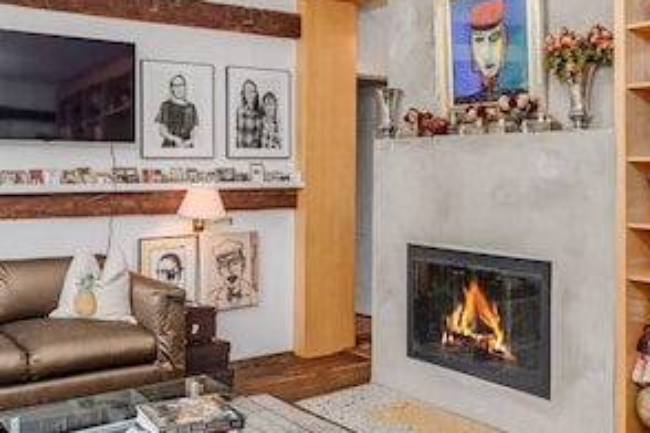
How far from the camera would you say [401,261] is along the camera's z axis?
444cm

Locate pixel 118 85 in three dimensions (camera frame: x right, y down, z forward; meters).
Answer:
(-1.30, -0.82, 4.36)

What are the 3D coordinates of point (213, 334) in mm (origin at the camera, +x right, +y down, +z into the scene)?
(-649, 667, 4127)

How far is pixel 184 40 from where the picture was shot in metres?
4.72

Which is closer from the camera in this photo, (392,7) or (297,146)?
(392,7)

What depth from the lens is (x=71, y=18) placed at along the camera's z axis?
4.24 metres

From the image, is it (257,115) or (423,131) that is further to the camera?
(257,115)

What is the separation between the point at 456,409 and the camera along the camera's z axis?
13.5ft

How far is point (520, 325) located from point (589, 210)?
0.70 meters

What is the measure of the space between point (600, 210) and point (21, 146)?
3.13 metres

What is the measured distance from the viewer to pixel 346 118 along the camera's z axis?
17.8 feet

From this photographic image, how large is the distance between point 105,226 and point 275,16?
1.91 metres

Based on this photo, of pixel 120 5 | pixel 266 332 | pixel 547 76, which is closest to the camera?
pixel 547 76

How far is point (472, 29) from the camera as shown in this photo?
13.1 ft

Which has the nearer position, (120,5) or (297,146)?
(120,5)

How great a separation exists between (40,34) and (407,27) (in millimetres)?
2205

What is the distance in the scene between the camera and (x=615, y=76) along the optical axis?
337 centimetres

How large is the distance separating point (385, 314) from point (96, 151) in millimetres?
2065

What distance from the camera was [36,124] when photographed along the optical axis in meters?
4.05

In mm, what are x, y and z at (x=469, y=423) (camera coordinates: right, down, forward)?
(744, 1080, 4014)

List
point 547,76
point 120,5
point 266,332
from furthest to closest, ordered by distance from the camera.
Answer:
1. point 266,332
2. point 120,5
3. point 547,76

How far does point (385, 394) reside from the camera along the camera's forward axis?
174 inches

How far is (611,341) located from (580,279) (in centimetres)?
30
